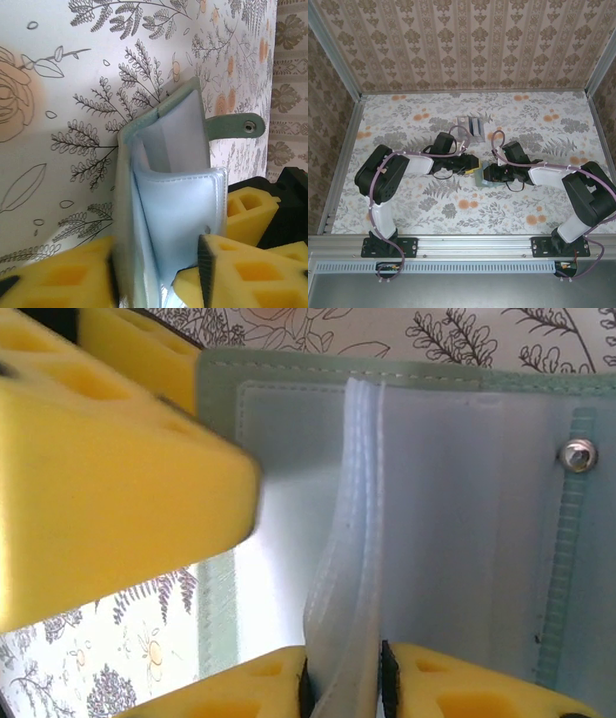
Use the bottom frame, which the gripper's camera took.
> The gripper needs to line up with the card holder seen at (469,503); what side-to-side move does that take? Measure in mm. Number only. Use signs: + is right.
28
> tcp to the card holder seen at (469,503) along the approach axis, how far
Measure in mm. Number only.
23
